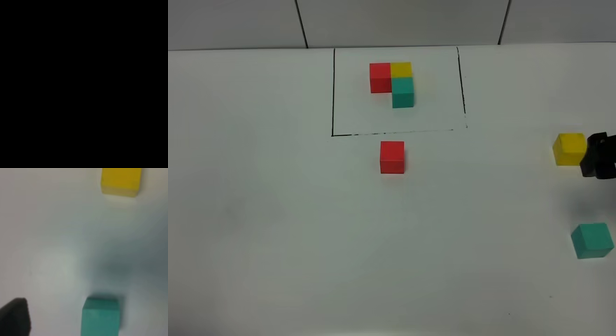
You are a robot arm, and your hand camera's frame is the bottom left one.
**How far forward of the tool tip is the yellow cube near (121, 181), along the tool axis, in millimeters? Answer in JSON.**
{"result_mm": 134}

**Please give the horizontal and the vertical move that line up the jaws with the teal cube near (100, 316). [millimeters] Answer in JSON. Use signs: + is right and up.**
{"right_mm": -8, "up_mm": -86}

**Test item: indicate whether the yellow cube near (121, 181) is located left or right of the gripper. Answer in JSON.**
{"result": "right"}

**how far forward along the gripper's axis is the teal cube near (100, 316) relative to the finger tips
[millimeters] Answer in JSON.**
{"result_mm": 82}

